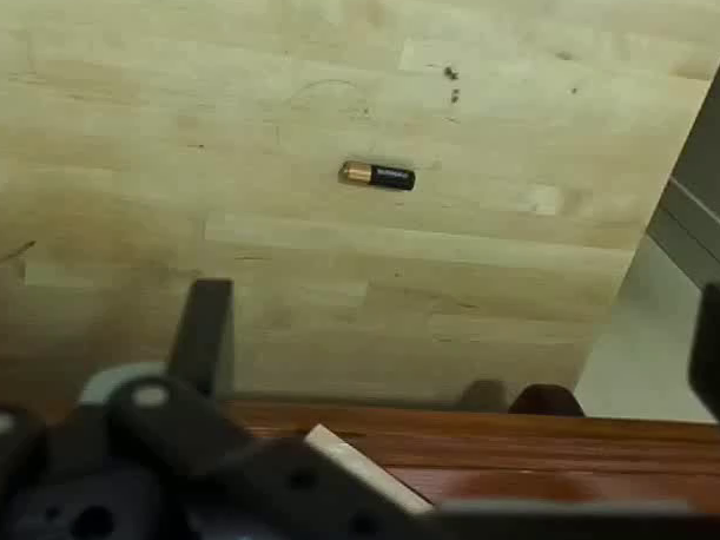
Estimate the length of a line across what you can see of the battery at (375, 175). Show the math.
True size ≈ 5.5 cm
Edge pixels: (338, 170), (416, 181)
Size in pixels = √((416 - 338)² + (181 - 170)²) = 79 px
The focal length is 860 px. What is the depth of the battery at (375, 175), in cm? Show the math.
Depth = focal length · true size / size in pixels = 860 · 5.5 / 79 = 59.9 cm
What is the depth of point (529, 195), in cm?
62.5
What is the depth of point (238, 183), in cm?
58.0
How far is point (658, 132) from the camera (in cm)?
61.6
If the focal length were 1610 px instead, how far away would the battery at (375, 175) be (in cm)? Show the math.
Depth = focal length · true size / size in pixels = 1610 · 5.5 / 79 = 112.1 cm
